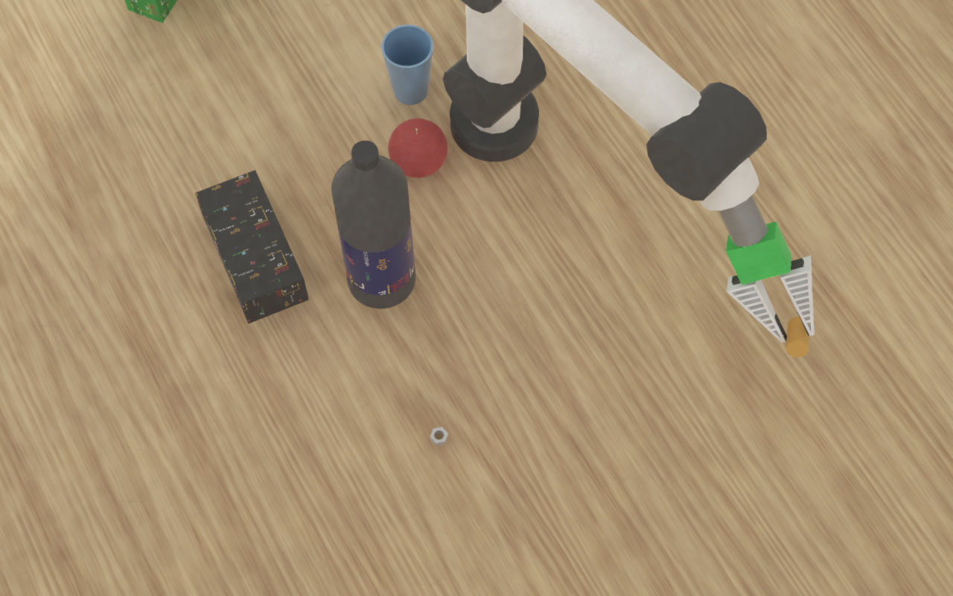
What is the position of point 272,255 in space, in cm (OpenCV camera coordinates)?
(-25.4, -5.3, 199.4)

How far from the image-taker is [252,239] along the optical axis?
2004 millimetres

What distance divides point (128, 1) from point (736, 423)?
101.1 cm

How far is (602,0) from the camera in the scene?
2.234 meters

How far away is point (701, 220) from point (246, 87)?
64.2 centimetres

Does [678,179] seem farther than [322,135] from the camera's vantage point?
No

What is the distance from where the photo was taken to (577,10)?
176.5cm

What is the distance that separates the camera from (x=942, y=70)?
2180mm

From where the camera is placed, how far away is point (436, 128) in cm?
207.2

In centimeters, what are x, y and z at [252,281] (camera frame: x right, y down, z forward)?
(-27.7, -2.1, 197.8)

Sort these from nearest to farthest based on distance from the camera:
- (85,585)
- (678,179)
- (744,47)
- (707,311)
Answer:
(678,179) < (85,585) < (707,311) < (744,47)

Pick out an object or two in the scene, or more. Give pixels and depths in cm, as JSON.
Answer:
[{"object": "cylinder", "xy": [797, 338], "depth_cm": 188.1}, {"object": "box", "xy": [252, 246], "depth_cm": 199.9}]

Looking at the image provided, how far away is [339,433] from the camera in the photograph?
6.410 feet

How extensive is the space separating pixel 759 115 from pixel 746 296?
24.0 centimetres

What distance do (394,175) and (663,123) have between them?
31.0cm

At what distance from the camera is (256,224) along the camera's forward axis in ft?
6.605

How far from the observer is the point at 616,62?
68.93 inches

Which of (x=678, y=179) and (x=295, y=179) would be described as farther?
(x=295, y=179)
